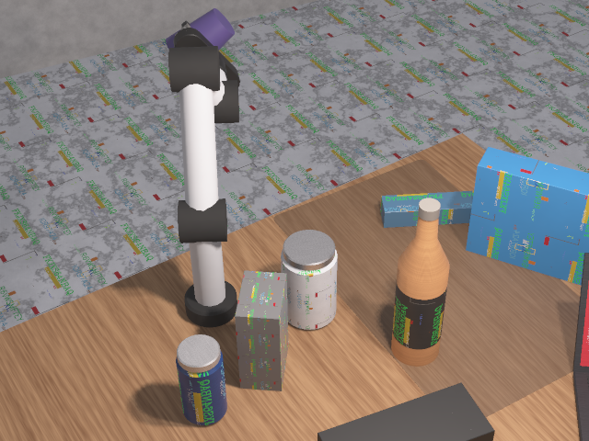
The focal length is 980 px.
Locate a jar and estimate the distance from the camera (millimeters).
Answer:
(202,379), 1384 millimeters

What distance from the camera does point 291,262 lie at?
1513 mm

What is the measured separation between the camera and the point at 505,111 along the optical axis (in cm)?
358.9

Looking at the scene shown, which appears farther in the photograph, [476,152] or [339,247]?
[476,152]

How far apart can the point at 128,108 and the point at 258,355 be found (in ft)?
7.655

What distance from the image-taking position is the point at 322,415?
4.824 ft

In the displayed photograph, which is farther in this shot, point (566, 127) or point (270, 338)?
point (566, 127)

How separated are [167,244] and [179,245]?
0.116 ft

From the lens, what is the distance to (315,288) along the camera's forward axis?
1532mm

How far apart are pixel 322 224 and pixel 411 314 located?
1.230 feet

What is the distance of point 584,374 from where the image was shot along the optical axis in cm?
150.7

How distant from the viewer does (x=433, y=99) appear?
3652mm

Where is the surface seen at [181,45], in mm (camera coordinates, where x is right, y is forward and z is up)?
(-182, 1590, 284)

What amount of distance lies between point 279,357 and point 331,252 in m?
0.186

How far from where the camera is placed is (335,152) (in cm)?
342.0

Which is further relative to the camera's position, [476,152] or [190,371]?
[476,152]

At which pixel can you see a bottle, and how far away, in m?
[421, 291], 1.429 m

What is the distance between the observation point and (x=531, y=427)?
57.04 inches

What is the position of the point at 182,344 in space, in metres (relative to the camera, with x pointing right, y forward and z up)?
(-0.159, 1.399, -0.178)
